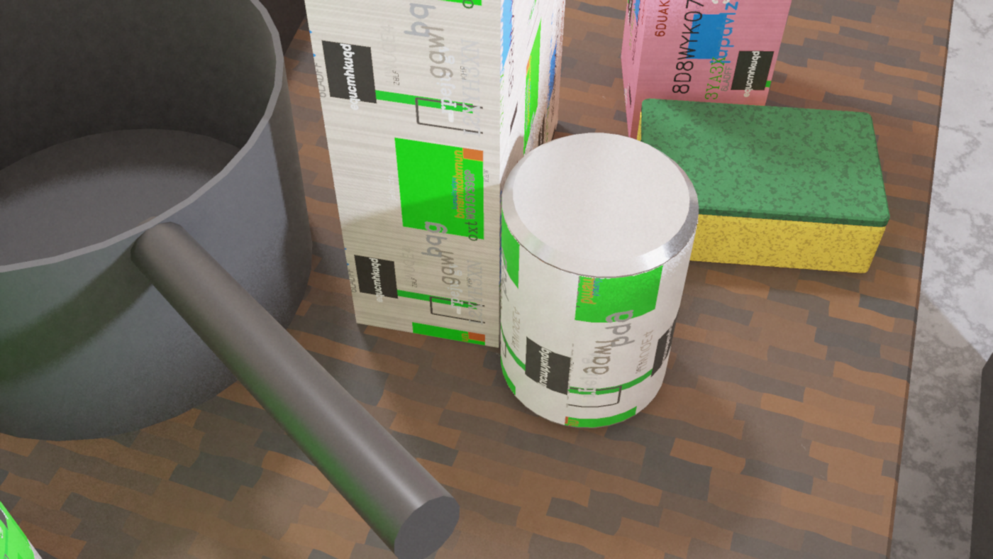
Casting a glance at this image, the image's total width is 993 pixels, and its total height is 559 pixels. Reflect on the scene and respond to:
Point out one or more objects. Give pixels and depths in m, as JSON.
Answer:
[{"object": "sponge", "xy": [776, 181], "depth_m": 0.509}]

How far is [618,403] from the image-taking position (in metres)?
0.453

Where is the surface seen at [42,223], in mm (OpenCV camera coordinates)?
(-225, -28, 539)

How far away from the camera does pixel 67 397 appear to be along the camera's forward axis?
1.441ft

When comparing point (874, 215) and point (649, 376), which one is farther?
point (874, 215)

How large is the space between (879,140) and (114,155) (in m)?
0.406

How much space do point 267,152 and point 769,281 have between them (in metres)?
0.245

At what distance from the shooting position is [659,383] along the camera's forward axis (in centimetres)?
47.2

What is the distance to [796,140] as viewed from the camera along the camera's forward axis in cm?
52.7

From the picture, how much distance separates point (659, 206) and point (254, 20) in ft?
0.670

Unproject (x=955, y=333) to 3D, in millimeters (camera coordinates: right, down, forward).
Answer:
(639, 75, 1512)

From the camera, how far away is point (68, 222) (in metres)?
0.540

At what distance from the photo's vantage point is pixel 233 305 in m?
0.353

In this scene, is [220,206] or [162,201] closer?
[220,206]

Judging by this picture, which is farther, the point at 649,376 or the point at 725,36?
the point at 725,36

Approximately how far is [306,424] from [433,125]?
13.3 centimetres

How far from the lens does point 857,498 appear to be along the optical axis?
1.472 ft

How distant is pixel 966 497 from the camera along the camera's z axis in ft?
4.434
